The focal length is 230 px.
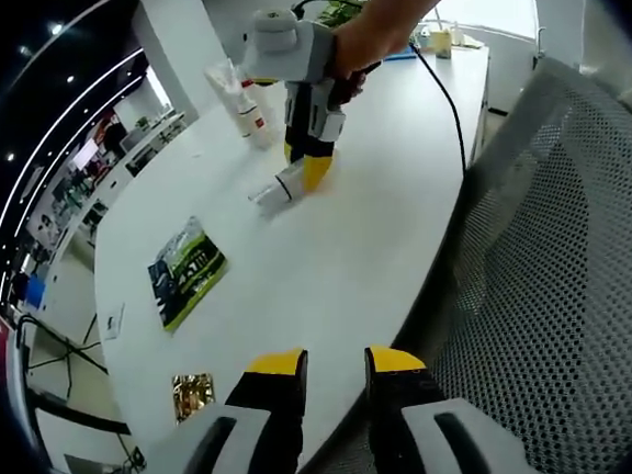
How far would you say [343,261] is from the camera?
0.19 meters

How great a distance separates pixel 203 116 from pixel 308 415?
1.21 m

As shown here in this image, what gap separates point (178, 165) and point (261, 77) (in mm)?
503

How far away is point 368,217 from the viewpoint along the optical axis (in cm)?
21.5

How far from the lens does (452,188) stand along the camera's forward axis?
20.4 centimetres

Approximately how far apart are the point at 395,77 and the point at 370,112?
0.863ft

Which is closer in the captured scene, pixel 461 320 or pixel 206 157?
pixel 461 320

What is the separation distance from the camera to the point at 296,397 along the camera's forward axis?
7.2 centimetres

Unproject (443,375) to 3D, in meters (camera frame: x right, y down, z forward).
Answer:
(0.084, 0.093, 0.118)

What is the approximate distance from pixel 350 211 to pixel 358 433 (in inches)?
7.69

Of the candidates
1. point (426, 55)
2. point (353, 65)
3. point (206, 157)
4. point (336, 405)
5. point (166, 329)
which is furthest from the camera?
point (426, 55)

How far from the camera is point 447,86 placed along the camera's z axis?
38.1cm

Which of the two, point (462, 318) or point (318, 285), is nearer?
point (462, 318)

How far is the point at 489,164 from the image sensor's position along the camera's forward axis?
0.578 ft

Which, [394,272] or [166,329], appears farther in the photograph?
[166,329]

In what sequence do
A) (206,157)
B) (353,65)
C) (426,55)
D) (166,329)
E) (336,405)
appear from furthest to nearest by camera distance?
1. (426,55)
2. (206,157)
3. (166,329)
4. (353,65)
5. (336,405)

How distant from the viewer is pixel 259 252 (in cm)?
23.2

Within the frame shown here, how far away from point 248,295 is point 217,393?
0.314ft

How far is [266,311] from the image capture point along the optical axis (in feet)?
0.62

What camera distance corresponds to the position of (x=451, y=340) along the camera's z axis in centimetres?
13.1

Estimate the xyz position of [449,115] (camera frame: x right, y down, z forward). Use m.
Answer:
(0.213, -0.201, 0.295)

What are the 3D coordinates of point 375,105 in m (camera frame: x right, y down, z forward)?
(0.108, -0.249, 0.378)

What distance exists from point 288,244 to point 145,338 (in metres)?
0.22
